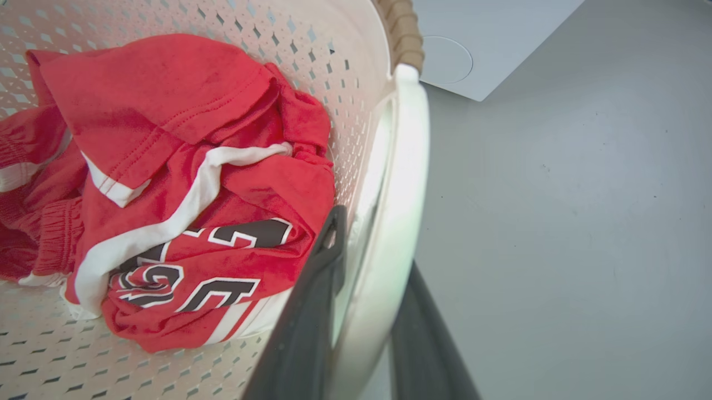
**Does point (558, 309) fall at a range of less than 70 cm from the camera?
a) Yes
b) No**
a

**how far away is point (527, 334) from the camera in this shot
a) 46 cm
b) 8 cm
c) 26 cm
d) 14 cm**
a

**What distance separates point (142, 288) from point (116, 353)?
a) 2 cm
b) 8 cm
c) 4 cm**
c

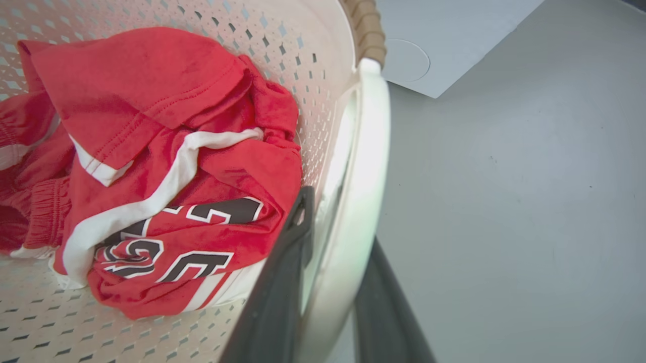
**Does point (449, 179) fall at a range of less than 80 cm from the camera?
a) Yes
b) No**
a

**how far away is point (570, 330) from the camera in this shot
a) 32 cm
b) 17 cm
c) 9 cm
d) 5 cm**
a

**What distance separates point (84, 165) from point (66, 300)?
a) 6 cm
b) 9 cm**
b

